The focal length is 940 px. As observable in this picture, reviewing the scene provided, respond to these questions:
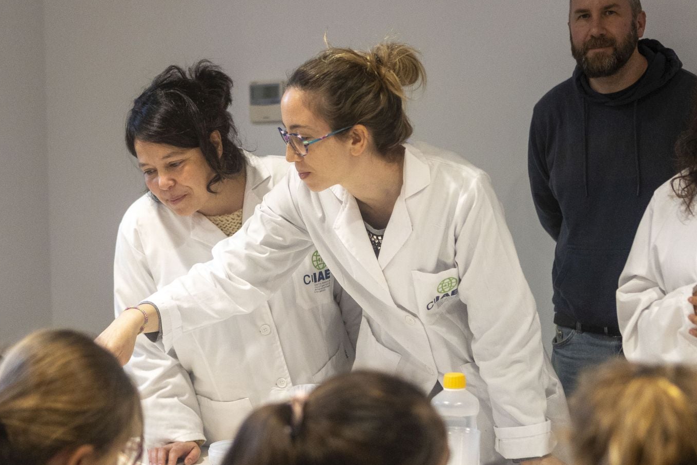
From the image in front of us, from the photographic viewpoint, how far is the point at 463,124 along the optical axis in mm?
3081

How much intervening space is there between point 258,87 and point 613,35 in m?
1.30

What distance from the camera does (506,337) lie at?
2.06 metres

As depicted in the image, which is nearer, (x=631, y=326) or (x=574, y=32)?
(x=631, y=326)

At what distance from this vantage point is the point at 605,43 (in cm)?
260

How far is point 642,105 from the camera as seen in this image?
2.61m

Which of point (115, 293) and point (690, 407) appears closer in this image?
point (690, 407)

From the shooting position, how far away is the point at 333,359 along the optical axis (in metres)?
2.50

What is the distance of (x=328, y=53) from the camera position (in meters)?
2.14

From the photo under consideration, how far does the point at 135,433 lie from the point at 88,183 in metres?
2.50

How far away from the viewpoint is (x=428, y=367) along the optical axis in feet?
7.17

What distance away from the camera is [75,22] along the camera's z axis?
3.63 metres

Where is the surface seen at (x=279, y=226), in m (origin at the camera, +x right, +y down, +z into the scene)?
(-0.17, -0.01, 2.35)

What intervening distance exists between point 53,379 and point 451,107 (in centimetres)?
207

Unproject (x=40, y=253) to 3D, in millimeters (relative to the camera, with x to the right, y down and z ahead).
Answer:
(-1213, 84, 3725)

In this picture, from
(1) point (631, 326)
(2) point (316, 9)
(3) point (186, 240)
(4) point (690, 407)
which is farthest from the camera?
(2) point (316, 9)

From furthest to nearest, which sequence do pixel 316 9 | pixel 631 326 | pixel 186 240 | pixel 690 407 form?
pixel 316 9 > pixel 186 240 > pixel 631 326 > pixel 690 407

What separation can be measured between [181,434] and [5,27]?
1998 millimetres

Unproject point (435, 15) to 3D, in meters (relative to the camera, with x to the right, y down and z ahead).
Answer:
(0.28, -0.70, 3.06)

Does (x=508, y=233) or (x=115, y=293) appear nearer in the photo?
(x=508, y=233)

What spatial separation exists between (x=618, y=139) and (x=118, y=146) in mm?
1929

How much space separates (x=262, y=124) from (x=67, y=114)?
0.85 meters

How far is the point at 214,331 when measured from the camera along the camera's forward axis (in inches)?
95.0
